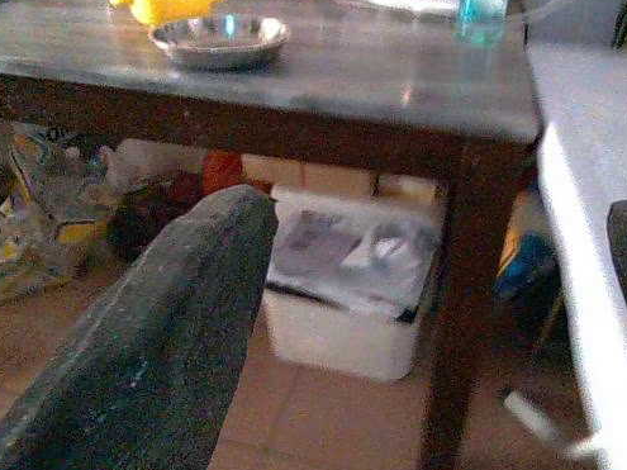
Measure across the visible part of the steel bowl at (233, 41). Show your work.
Real span: about 14.1 cm
Opposite edges: (152, 41), (285, 41)
Span in the image = 285 - 152 = 133 px
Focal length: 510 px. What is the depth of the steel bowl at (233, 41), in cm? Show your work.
Depth = focal length * real span / span in the image = 510 * 14.1 / 133 = 54.1 cm
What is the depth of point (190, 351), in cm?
6.6
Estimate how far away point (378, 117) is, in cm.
50.2
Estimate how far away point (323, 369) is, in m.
1.04
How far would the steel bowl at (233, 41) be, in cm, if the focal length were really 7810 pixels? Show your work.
Depth = focal length * real span / span in the image = 7810 * 14.1 / 133 = 828.0 cm
